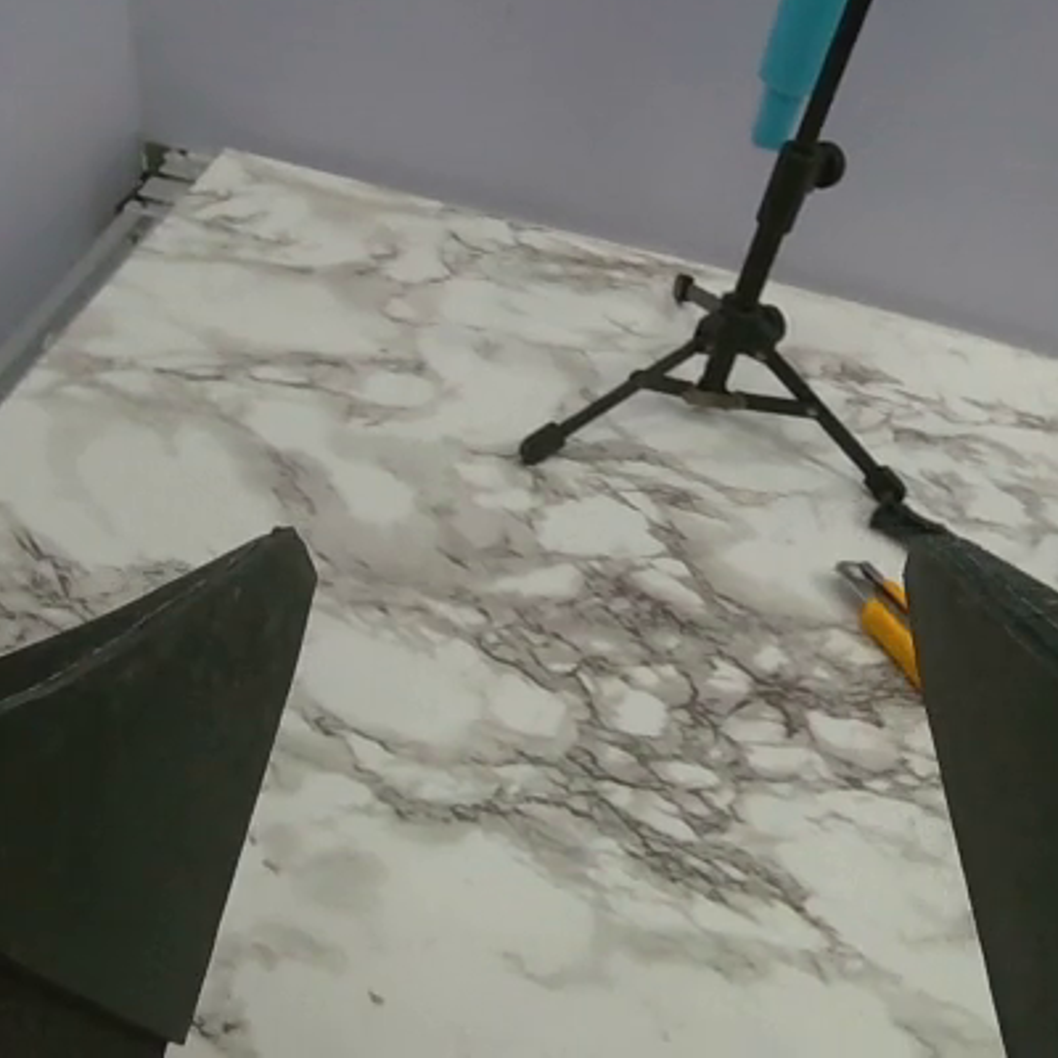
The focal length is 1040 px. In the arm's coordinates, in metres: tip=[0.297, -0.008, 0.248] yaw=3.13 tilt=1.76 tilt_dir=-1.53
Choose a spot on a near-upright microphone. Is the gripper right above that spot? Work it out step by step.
Near-upright microphone: at (805, 14)
Where the gripper would land: below the image
Error right in the image ~ 0.085 m
Error up in the image ~ 0.405 m
Image right, in the arm's axes = (cos(yaw), sin(yaw)) = (cos(3.13), sin(3.13)) = (-1.000, 0.012)
Image up, in the arm's axes = (-sin(yaw), cos(yaw)) = (-0.012, -1.000)
Move = error right * image right + error up * image up = 0.085 * (-1.000, 0.012) + 0.405 * (-0.012, -1.000) = (-0.090, -0.404) m
New position = tip + move = (0.297, -0.008) + (-0.090, -0.404) = (0.207, -0.412) m
Length of the move = sqrt((-0.090)**2 + (-0.404)**2) = 0.414 m
Lined up (within 0.02 m)? 0.414 >= 0.02, so no
